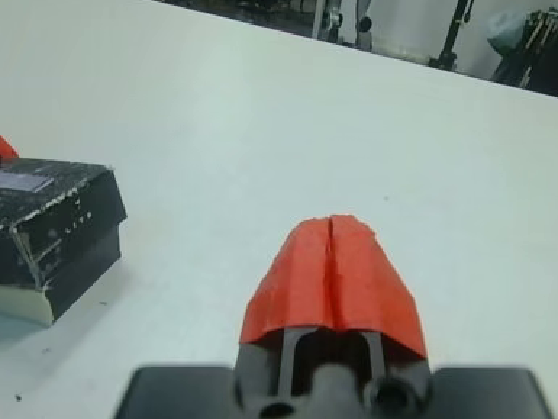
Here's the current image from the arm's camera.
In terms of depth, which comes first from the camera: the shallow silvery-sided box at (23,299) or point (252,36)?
The shallow silvery-sided box at (23,299)

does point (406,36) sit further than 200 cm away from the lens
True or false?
True

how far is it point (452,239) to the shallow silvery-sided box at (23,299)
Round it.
22 cm

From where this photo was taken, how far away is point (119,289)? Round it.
19 cm

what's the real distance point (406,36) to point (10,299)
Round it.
324 cm

